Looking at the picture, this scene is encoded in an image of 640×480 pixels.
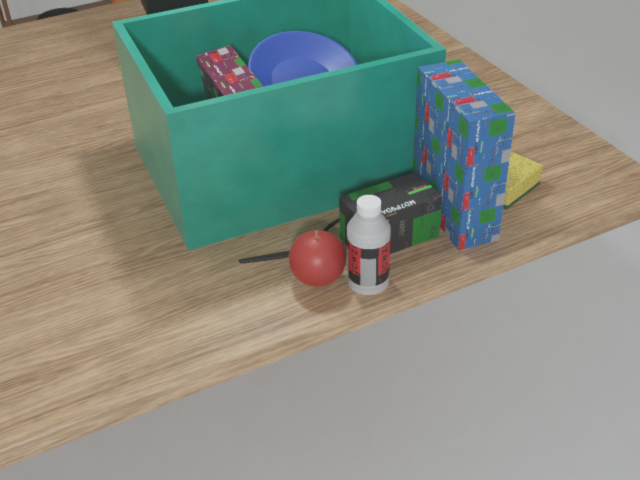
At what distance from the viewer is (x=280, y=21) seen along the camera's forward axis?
4.566 feet

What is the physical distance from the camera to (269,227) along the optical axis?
1.251 m

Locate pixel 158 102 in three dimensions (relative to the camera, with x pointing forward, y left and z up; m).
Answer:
(1.104, 0.206, 0.176)

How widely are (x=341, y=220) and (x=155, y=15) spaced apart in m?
0.432

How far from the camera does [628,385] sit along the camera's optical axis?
1.832 meters

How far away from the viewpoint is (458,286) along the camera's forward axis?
3.848 ft

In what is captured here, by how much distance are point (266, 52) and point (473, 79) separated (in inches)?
13.58

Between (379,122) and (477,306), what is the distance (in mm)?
918

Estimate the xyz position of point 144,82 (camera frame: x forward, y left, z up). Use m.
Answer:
(1.164, 0.237, 0.212)

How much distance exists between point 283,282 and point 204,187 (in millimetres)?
166

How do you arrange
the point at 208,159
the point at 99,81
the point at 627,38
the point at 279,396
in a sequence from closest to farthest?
1. the point at 208,159
2. the point at 99,81
3. the point at 279,396
4. the point at 627,38

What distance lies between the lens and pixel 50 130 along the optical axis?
147.7 cm

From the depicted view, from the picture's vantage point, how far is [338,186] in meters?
1.259

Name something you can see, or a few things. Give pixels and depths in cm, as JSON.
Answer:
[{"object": "bottle", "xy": [368, 248], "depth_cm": 108.3}]

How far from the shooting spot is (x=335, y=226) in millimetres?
1249

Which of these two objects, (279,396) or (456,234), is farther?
(279,396)

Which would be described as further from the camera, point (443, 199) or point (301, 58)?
point (301, 58)

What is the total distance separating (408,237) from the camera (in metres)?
1.193
